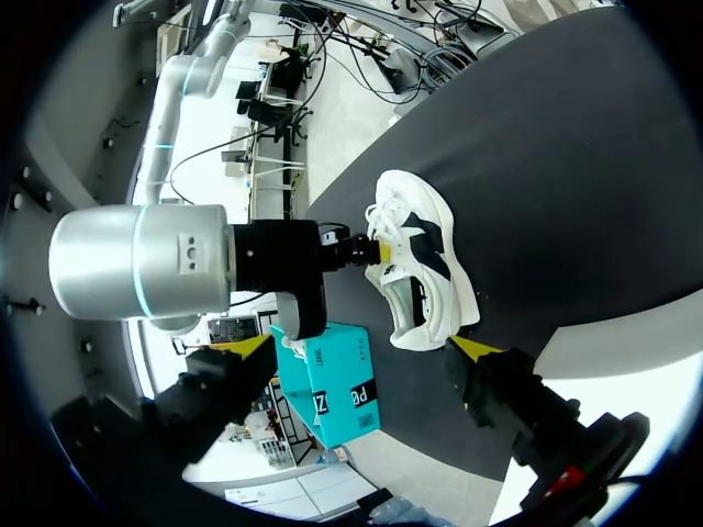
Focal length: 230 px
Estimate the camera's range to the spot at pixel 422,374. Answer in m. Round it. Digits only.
0.38
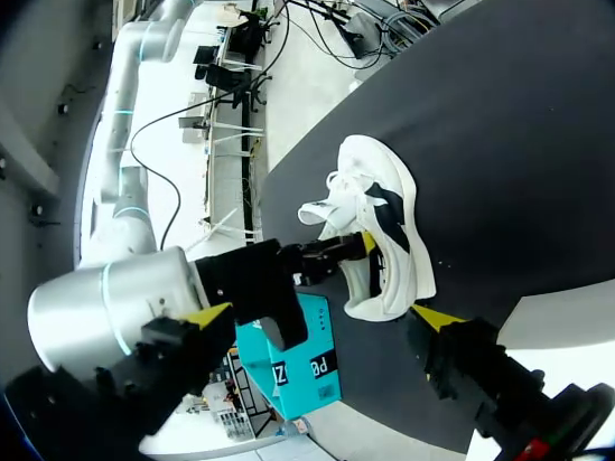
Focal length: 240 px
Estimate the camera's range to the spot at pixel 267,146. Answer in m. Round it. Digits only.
2.92
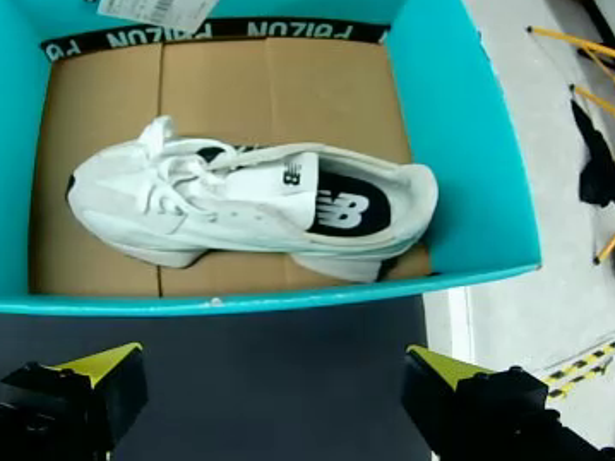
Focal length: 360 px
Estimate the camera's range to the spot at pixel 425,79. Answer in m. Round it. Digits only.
0.31
